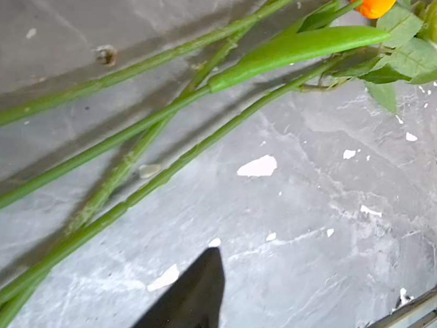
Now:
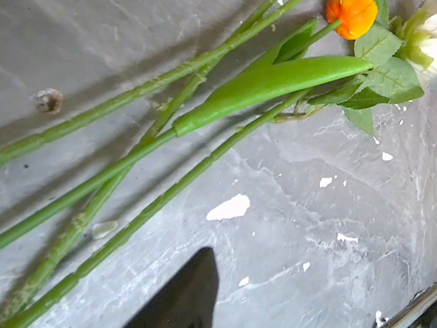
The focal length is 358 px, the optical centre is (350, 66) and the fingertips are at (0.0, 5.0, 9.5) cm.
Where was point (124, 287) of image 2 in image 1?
[165, 224]
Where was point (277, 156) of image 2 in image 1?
[302, 124]
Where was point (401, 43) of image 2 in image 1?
[423, 24]
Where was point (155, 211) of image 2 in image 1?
[190, 159]
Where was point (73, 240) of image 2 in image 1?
[124, 174]
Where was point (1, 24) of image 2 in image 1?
out of view
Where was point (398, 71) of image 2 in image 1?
[420, 53]
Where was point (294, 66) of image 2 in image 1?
[316, 34]
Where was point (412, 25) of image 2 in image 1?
[434, 8]
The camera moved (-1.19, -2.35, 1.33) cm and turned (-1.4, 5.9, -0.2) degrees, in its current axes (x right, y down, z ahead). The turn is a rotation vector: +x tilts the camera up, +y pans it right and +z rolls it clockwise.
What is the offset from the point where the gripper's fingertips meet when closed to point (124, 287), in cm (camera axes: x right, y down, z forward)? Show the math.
In image 1: (165, 224)
Lens distortion: small
Without the rotation = (165, 224) rotated by (1.4, -5.9, 0.2) degrees = (117, 222)
Disparity in y = 222 − 287 = -65 px
Pixels from centre = 222 − 66 = 156 px
Depth = (focal length × move down − pixels from centre × move ahead) / disparity = (358 × (-2.35) − 156 × 1.33) / (-65) = (-841.3 − 207.48) / (-65) = -1048.78 / (-65) = 16.1 cm
Right of the camera ≈ -10.1 cm
Down from the camera ≈ 9.3 cm
From the fingertips = (right, down, depth) − fingertips = (-10.1, 9.3, 16.1) − (0.0, 5.0, 9.5) = (-10.1, 4.3, 6.6) cm
Would closing now pinch that exact spot? no
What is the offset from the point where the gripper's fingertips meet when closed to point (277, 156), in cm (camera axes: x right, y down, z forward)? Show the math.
In image 1: (302, 124)
Lens distortion: small
Without the rotation = (302, 124) rotated by (1.4, -5.9, 0.2) degrees = (264, 116)
Disparity in y = 116 − 156 = -40 px
Pixels from centre = 116 − 66 = 50 px
Depth = (focal length × move down − pixels from centre × move ahead) / disparity = (358 × (-2.35) − 50 × 1.33) / (-40) = (-841.3 − 66.5) / (-40) = -907.8 / (-40) = 22.7 cm
Right of the camera ≈ -4.6 cm
Down from the camera ≈ 5.4 cm
From the fingertips = (right, down, depth) − fingertips = (-4.6, 5.4, 22.7) − (0.0, 5.0, 9.5) = (-4.6, 0.4, 13.2) cm
Would closing now pinch that exact spot? no
